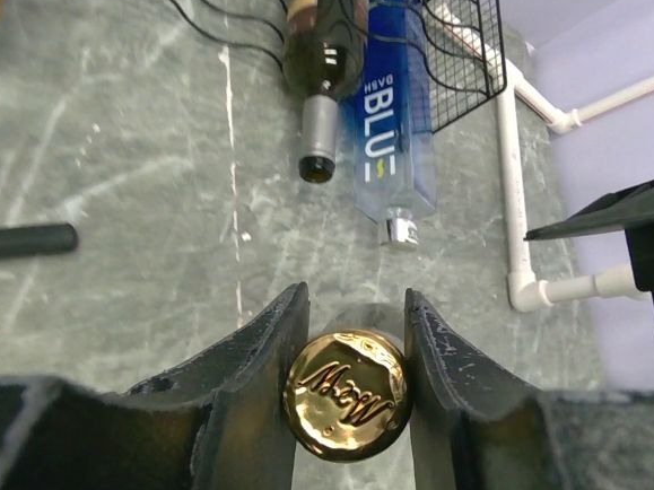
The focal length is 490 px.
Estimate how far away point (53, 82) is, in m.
0.320
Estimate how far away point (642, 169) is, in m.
0.780
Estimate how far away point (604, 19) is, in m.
0.851
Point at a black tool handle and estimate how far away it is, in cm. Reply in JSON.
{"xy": [50, 238], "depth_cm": 28.5}
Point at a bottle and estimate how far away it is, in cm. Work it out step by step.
Location: (325, 40)
Endpoints: (284, 70), (359, 76)
Size in pixels = sqrt((359 - 284)^2 + (76 - 70)^2) = 75 px
True size ≈ 6.5 cm
Distance from the camera = focal length * true size / size in pixels = 490 * 6.5 / 75 = 42.5 cm
